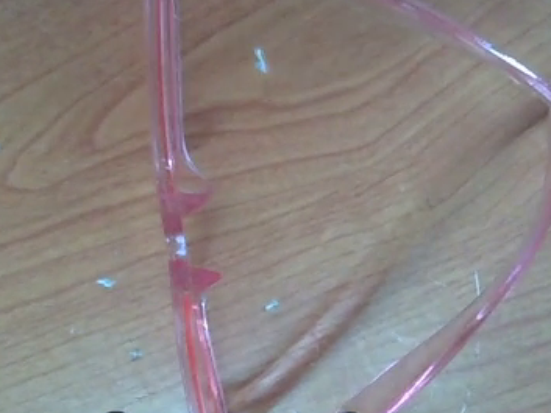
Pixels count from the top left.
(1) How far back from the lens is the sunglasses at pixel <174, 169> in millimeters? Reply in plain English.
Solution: 168 mm from the camera.
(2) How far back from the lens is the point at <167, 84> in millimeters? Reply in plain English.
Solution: 164 mm from the camera.
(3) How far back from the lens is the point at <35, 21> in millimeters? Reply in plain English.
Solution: 157 mm from the camera.
